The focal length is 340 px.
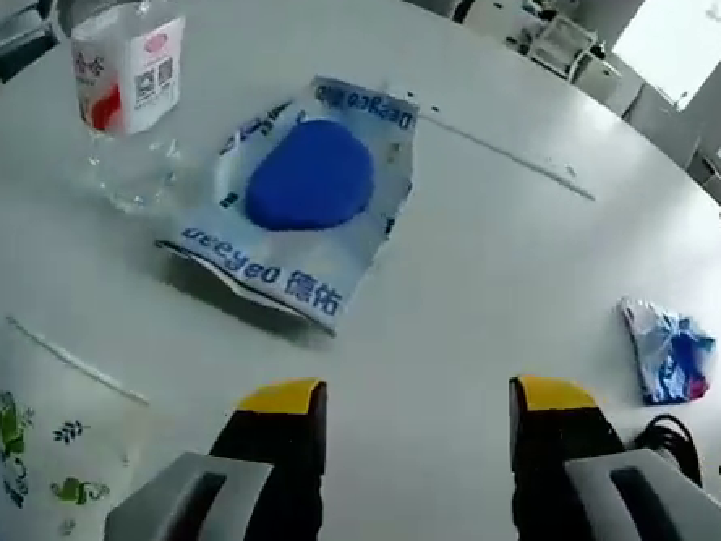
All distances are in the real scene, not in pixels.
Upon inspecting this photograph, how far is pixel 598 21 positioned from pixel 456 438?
213.04 inches

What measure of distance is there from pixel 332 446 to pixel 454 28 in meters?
0.834

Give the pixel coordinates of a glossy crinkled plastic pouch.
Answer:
(303, 195)

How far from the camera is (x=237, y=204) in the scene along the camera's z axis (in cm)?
19.4

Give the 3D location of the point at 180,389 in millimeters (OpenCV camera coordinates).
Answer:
(-86, 57, 139)

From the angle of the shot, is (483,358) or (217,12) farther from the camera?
(217,12)

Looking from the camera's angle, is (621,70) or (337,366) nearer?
(337,366)

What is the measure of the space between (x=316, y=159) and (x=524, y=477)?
213mm

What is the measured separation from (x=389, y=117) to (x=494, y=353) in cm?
19.8

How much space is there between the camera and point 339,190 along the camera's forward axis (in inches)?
8.46

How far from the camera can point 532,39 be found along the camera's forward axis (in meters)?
2.299

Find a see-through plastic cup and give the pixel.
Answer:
[60,438]

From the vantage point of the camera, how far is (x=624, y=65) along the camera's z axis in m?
2.453

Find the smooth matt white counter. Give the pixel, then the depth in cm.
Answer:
(506,268), 23.6 cm

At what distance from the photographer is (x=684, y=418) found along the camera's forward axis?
192 millimetres

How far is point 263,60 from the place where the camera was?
305 millimetres

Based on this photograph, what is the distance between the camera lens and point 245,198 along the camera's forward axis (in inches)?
7.76

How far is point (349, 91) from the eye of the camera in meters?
0.262

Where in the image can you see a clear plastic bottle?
[130,49]

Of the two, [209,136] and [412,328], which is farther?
[209,136]

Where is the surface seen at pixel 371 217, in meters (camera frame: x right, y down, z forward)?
(0.007, -0.033, 0.214)
